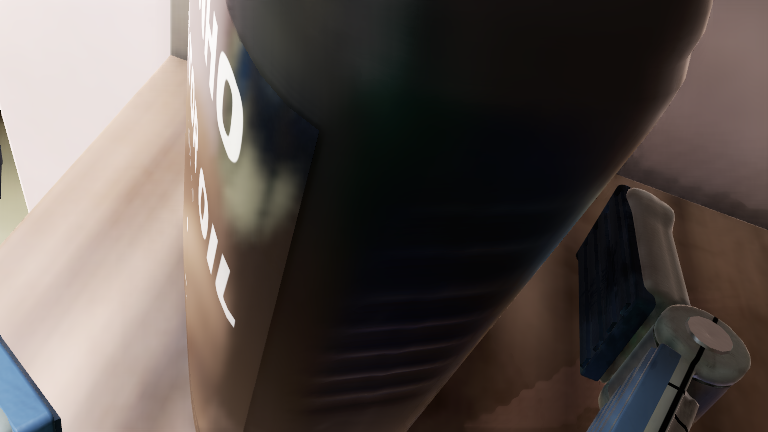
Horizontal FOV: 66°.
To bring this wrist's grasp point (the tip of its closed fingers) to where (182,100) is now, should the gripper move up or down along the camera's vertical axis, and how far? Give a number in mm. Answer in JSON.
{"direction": "up", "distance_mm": 41}

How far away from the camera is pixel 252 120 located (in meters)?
0.07

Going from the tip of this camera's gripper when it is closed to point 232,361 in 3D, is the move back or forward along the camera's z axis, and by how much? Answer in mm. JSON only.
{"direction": "back", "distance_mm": 22}

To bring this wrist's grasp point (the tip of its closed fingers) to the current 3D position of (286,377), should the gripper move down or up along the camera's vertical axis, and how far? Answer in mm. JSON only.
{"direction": "down", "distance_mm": 36}

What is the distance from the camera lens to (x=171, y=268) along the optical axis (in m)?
0.20

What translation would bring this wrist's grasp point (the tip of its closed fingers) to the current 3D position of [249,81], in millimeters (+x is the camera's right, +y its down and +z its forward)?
(-3, -6, -61)

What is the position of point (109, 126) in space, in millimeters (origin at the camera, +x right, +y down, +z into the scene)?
(-110, -36, 236)

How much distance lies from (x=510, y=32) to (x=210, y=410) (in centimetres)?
11.0

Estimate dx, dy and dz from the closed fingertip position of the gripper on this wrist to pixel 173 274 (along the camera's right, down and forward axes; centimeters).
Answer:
(-6.0, 2.9, 7.5)

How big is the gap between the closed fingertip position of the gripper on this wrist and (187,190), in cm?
4.5

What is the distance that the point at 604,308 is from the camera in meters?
0.11

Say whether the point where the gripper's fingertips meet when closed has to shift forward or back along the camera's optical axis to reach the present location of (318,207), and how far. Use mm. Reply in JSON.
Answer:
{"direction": "back", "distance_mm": 59}

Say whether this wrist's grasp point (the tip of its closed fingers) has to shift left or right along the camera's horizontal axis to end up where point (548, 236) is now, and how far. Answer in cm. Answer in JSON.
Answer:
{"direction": "right", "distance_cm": 3.4}

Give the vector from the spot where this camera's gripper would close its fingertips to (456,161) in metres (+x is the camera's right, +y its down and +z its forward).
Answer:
(0.019, 0.004, -0.065)

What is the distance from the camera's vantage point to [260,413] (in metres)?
0.11

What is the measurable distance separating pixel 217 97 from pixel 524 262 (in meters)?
0.05

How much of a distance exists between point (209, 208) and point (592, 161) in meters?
0.06

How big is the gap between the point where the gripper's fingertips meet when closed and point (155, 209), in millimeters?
116

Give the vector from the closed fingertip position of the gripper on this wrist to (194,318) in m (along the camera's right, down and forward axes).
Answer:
(-0.032, 0.033, 0.009)

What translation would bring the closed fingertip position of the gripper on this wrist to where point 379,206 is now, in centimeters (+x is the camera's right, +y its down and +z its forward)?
(1.1, 0.8, -6.1)
